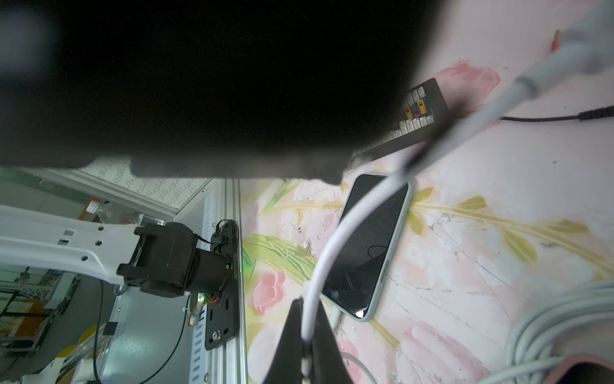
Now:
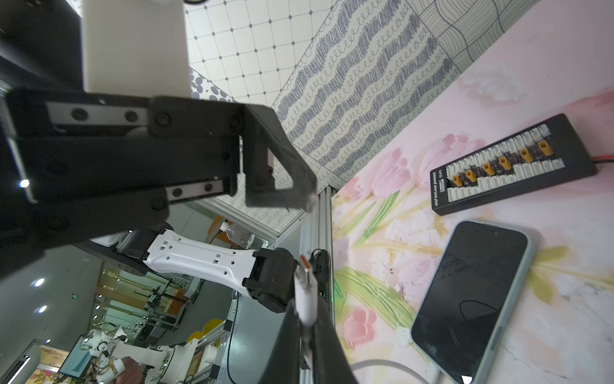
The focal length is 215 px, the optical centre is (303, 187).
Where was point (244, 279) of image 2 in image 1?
[120, 266]
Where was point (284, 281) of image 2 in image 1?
[181, 263]
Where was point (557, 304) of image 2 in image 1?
[425, 233]
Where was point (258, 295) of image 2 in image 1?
[140, 283]
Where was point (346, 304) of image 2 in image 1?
[256, 271]
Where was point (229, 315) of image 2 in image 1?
[112, 316]
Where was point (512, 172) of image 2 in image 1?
[399, 128]
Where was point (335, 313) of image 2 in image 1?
[243, 282]
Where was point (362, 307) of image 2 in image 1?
[271, 270]
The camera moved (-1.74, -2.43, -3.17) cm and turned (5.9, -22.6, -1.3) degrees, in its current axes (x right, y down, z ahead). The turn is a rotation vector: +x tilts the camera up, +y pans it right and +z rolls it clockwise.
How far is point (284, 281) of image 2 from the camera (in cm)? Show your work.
Match in image 1: (181, 263)
Lens distortion: small, but non-square pixels can throw off triangulation
Depth: about 37.6 cm
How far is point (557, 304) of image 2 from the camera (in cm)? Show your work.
Match in image 1: (425, 233)
Lens distortion: small, but non-square pixels can throw off triangulation
Depth: about 17.8 cm
